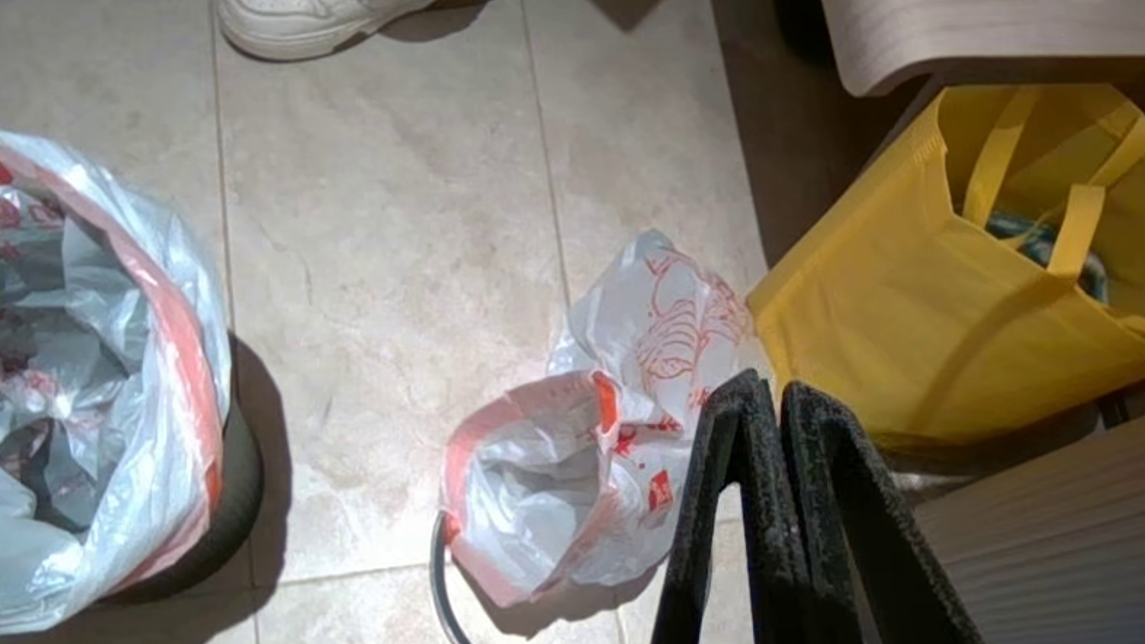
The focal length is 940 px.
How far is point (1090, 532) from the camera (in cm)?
54.1
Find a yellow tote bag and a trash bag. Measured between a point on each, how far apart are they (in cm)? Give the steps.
Yellow tote bag: pixel (921, 322), depth ≈ 70.6 cm
Trash bag: pixel (2, 362), depth ≈ 67.5 cm
Gap in the image plane ≈ 67.6 cm
Depth gap = 70.6 - 67.5 = 3.1 cm
Total distance = √(gap in the image plane² + depth gap²) = √(67.6² + 3.1²) = 67.7 cm
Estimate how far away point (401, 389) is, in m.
0.865
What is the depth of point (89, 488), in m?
0.713
